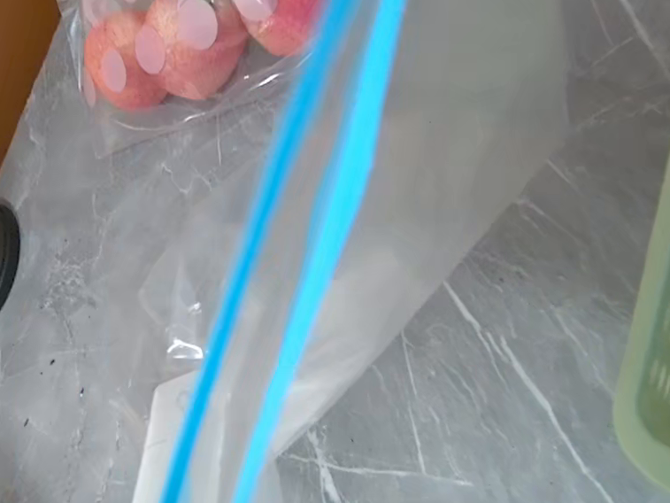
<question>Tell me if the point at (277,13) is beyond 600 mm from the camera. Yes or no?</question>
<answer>no</answer>
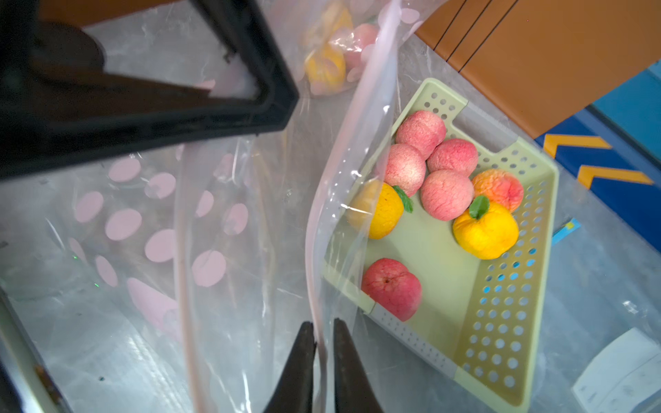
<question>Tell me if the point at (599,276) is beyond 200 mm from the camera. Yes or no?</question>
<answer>yes</answer>
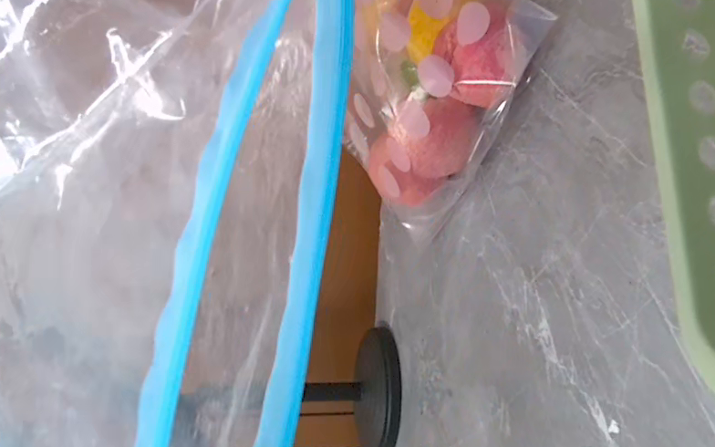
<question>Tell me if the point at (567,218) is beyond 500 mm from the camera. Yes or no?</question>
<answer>no</answer>
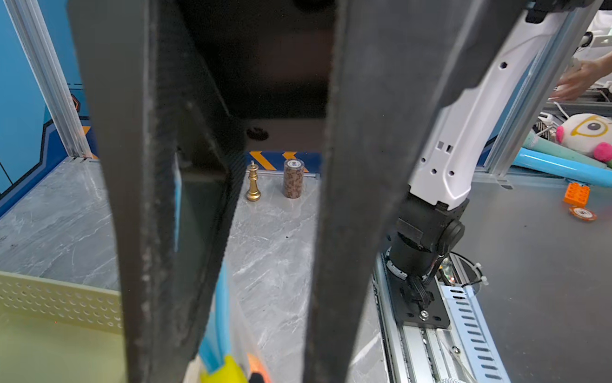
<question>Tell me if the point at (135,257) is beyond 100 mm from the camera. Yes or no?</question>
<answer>no</answer>
